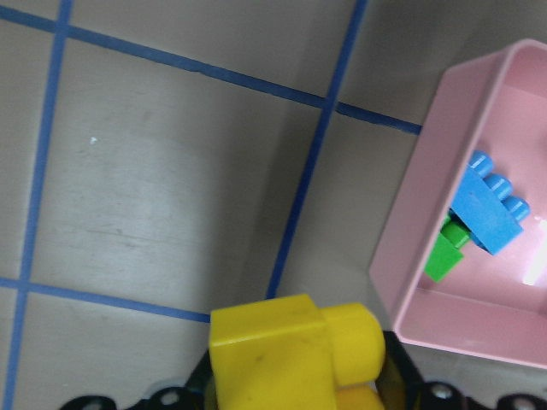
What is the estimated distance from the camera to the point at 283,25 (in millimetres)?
348

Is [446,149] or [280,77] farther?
[280,77]

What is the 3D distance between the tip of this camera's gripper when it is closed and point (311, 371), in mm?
38

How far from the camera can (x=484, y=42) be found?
0.367 m

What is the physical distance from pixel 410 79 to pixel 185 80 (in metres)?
0.208

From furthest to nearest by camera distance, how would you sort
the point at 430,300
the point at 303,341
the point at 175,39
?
the point at 430,300, the point at 175,39, the point at 303,341

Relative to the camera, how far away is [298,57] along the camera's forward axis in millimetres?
356

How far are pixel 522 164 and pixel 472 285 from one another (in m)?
0.138

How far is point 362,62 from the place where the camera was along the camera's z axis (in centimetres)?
36.2

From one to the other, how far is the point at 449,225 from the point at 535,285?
0.488ft

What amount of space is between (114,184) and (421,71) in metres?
0.306

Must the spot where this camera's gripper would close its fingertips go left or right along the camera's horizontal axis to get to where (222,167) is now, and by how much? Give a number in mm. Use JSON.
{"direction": "left", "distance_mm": 63}

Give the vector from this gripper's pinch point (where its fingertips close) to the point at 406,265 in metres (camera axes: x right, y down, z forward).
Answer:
(0.098, -0.008, 0.175)

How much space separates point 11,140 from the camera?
1.154 feet

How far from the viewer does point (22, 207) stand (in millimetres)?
368

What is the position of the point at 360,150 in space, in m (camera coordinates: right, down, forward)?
(0.082, -0.054, 0.384)

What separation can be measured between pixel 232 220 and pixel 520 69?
11.14 inches

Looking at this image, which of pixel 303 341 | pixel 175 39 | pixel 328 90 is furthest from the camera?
pixel 328 90

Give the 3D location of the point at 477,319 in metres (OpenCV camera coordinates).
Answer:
(0.200, 0.112, 0.392)

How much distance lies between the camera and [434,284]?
0.427 m

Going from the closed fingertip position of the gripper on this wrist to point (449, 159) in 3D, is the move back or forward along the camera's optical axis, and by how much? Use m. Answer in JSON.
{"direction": "forward", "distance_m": 0.154}

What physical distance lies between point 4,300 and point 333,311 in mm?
386

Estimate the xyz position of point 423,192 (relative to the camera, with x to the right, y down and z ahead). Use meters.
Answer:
(0.127, -0.012, 0.342)

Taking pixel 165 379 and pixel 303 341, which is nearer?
pixel 303 341

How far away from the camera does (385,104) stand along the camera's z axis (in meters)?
0.374

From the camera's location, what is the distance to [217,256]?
39.9 cm
